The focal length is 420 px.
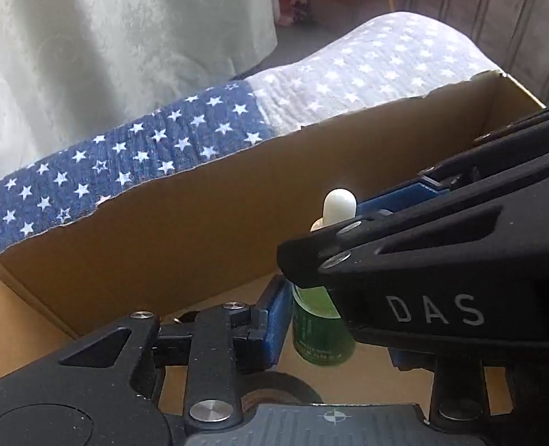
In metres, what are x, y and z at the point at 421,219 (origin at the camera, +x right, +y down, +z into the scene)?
(0.028, 0.000, 0.078)

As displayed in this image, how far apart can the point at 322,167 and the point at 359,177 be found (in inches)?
1.24

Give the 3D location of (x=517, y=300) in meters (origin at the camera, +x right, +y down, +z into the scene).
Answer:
(0.033, 0.011, 0.050)

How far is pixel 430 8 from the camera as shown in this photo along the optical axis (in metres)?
1.18

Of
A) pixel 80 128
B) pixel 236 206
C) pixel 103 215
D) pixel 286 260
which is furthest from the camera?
pixel 80 128

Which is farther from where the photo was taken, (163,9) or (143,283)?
(163,9)

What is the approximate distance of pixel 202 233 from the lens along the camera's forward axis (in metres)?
0.22

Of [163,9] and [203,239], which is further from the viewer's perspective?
[163,9]

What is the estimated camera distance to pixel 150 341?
0.09m

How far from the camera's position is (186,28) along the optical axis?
906mm

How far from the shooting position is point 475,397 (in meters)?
0.06

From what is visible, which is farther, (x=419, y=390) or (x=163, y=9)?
(x=163, y=9)

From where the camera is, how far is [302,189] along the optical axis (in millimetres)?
231

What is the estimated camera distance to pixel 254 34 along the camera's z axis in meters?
1.02

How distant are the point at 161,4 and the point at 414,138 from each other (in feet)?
2.64

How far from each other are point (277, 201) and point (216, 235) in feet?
0.12

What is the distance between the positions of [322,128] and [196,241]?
0.09m

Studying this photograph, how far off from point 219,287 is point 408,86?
26.4 cm

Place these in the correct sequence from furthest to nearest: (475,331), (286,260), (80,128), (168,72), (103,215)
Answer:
(168,72) > (80,128) > (103,215) > (286,260) > (475,331)

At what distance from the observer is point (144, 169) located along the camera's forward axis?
1.118ft

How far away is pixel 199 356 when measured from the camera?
8.4 centimetres

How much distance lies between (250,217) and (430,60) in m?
0.30

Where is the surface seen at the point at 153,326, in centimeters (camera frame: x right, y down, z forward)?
(-2.9, 2.5, 9.6)
